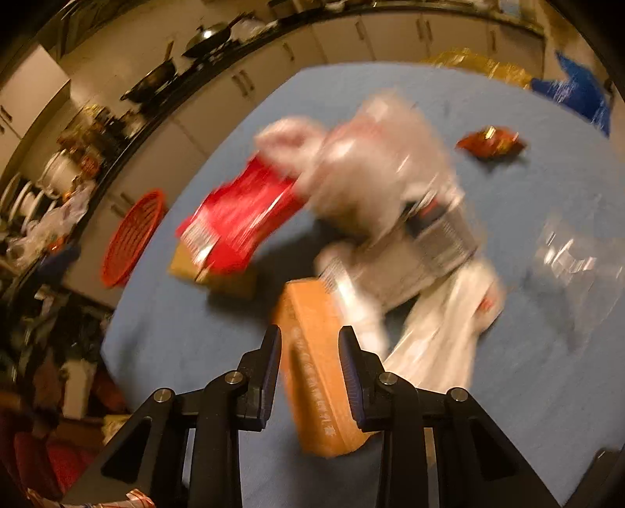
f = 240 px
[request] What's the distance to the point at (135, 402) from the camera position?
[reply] 20.7 centimeters
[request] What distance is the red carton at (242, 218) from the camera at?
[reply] 12.8 centimeters
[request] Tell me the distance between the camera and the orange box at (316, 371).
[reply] 10.6 centimeters
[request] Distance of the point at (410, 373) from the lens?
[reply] 11.2 centimeters
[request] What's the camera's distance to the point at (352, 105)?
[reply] 27.6 centimeters
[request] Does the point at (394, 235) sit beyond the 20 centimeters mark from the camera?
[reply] Nope
